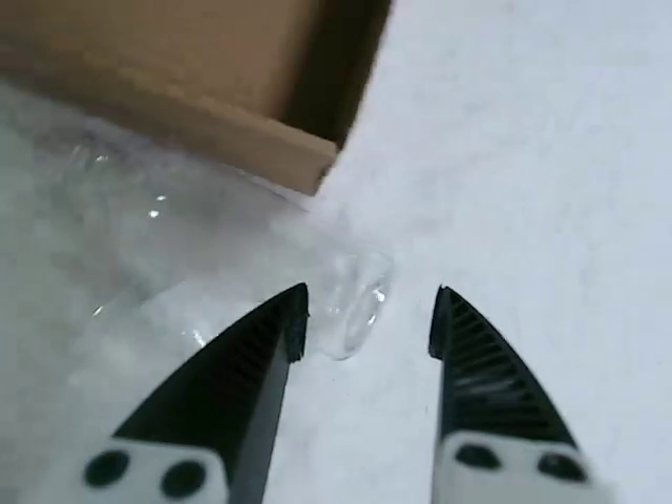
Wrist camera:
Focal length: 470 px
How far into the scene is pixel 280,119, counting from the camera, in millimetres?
193 mm
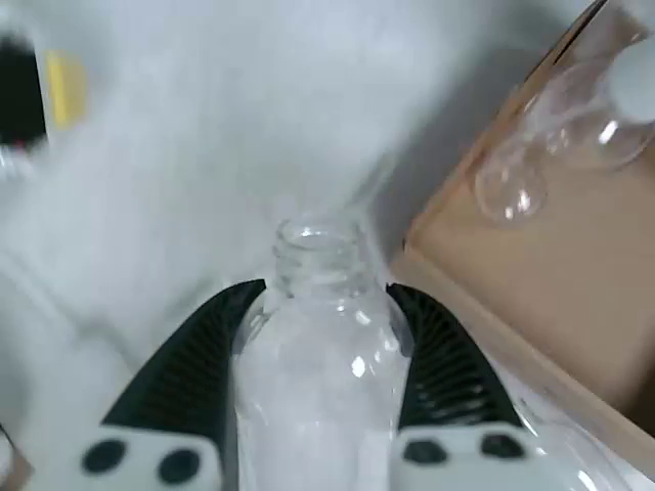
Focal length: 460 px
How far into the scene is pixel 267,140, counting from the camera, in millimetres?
265 mm
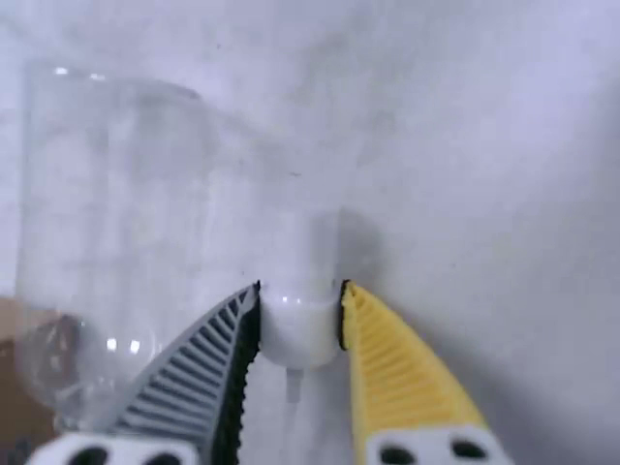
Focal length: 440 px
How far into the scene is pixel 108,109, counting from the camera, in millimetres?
180 mm
